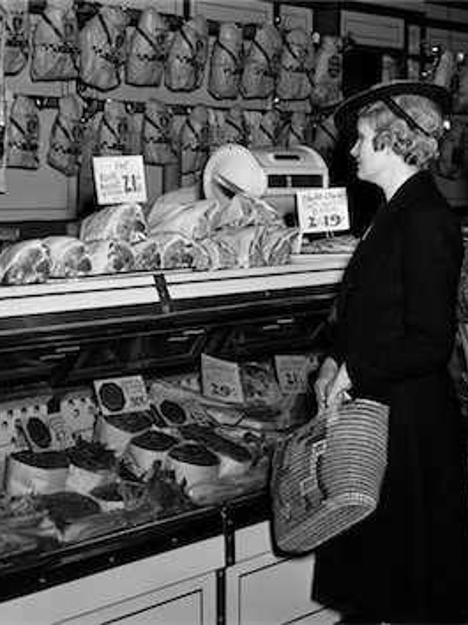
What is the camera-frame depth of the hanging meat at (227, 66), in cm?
547.7
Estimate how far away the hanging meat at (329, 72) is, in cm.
592.6
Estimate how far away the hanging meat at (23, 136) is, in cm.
484.8
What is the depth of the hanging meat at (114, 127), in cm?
510.2
